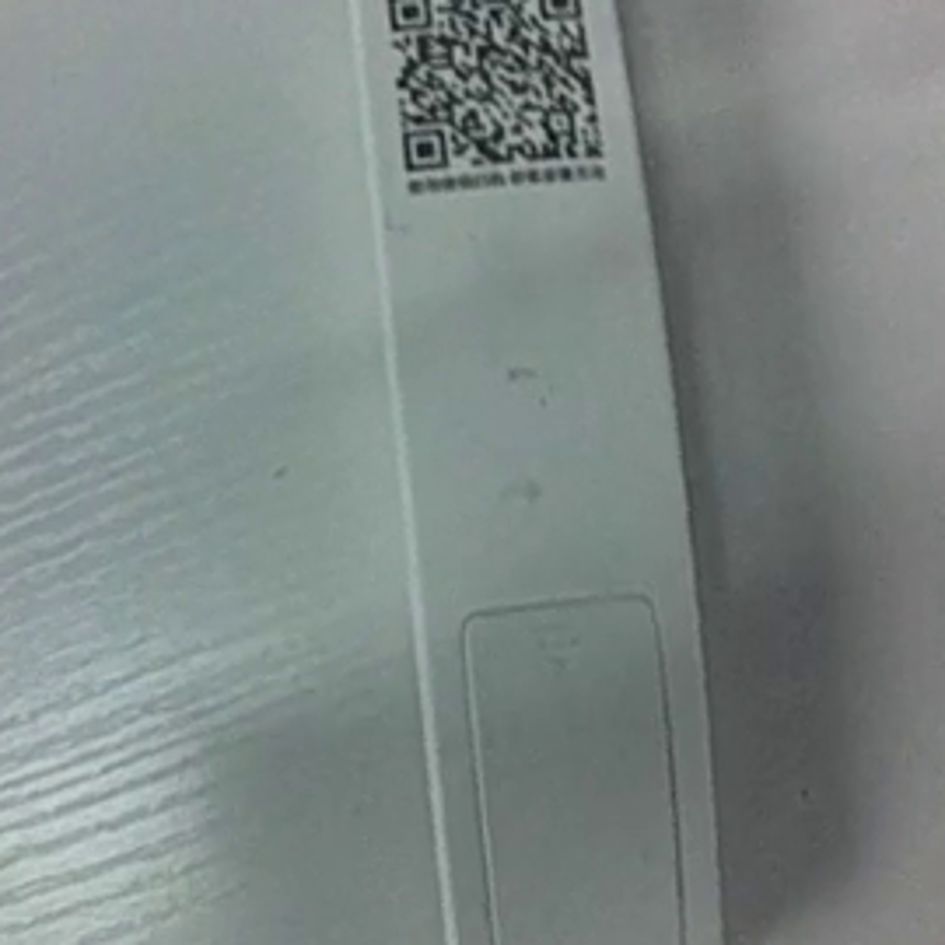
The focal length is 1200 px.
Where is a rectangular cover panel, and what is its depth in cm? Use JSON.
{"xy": [589, 806], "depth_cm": 14.3}
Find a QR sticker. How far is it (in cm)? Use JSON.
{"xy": [498, 89], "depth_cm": 14.7}
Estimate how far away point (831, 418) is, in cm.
16.6
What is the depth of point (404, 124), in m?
0.147
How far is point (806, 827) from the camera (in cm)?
16.4
